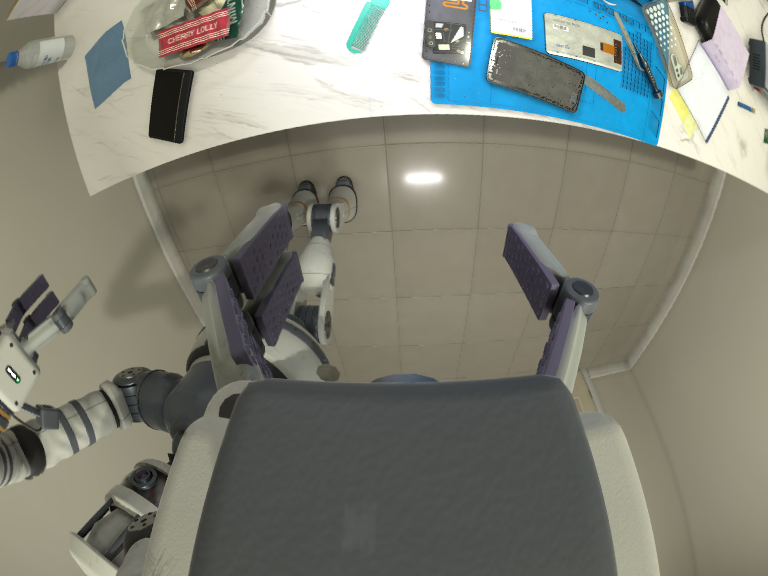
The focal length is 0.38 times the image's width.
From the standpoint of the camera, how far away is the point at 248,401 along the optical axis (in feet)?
0.073

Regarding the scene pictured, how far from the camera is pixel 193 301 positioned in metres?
1.576

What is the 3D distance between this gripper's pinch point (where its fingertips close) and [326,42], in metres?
0.387

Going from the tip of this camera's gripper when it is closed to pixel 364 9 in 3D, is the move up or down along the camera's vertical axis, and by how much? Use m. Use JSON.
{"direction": "up", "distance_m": 0.366}

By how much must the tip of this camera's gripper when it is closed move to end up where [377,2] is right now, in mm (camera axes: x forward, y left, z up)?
(137, 16, 375)

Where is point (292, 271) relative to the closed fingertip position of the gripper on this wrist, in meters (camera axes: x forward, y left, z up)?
(0.006, 0.052, -0.010)

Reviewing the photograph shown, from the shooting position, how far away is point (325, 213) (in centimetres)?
83.6

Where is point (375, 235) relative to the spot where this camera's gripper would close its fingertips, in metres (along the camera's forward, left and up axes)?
(1.223, 0.047, 0.226)

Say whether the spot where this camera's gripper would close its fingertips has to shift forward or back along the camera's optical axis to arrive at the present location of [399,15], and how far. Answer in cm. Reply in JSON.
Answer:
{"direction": "forward", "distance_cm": 15.2}

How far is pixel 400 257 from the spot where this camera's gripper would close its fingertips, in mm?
1303

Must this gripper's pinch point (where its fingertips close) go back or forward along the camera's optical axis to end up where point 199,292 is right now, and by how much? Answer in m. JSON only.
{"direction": "back", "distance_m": 0.047}

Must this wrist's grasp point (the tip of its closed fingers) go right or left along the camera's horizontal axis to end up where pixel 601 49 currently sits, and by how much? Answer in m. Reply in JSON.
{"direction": "right", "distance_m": 0.335}

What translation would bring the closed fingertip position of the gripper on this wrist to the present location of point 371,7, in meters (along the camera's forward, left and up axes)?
(0.143, 0.025, 0.370)

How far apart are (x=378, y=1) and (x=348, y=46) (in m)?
0.083

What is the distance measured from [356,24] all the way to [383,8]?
0.148 ft

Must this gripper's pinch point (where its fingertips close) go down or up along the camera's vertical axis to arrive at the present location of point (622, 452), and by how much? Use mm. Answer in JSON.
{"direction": "down", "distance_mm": 45}

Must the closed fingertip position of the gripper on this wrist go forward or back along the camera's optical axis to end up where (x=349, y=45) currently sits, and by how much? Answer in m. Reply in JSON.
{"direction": "forward", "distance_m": 0.181}

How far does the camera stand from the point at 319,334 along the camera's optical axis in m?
0.714

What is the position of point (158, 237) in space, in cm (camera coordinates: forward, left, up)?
(126.4, 123.4, 27.6)
